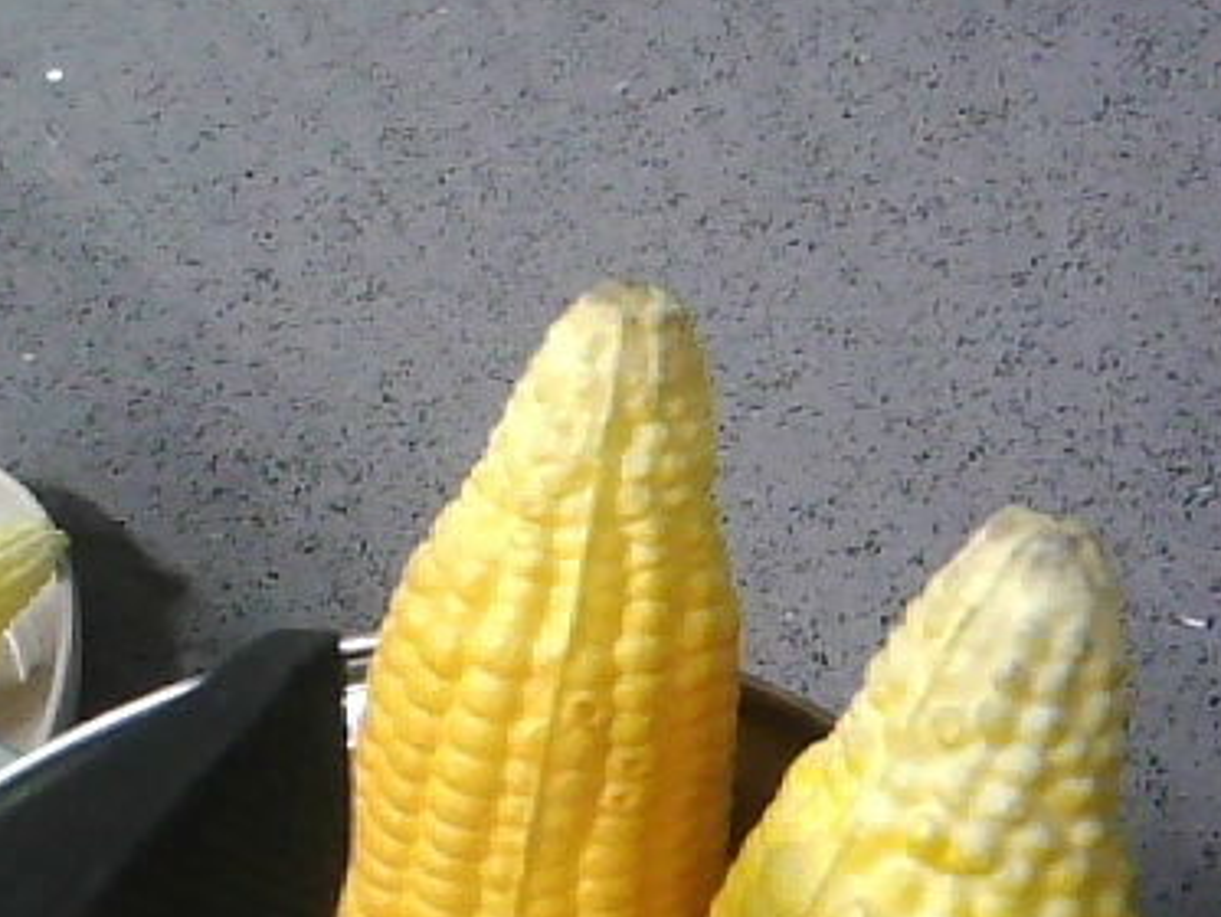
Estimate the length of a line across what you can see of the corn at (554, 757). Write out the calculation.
Real size ≈ 3.6 cm
Edge pixels: (370, 715), (727, 797)
Size in the image = √((727 - 370)² + (797 - 715)²) = 366 px
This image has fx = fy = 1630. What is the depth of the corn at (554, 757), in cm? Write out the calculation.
Distance from the camera = focal length · real size / size in the image = 1630 · 3.6 / 366 = 16.0 cm
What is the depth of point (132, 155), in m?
0.525
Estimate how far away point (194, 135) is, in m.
0.522
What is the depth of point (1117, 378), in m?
0.369
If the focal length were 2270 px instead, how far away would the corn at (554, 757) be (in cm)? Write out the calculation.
Distance from the camera = focal length · real size / size in the image = 2270 · 3.6 / 366 = 22.3 cm
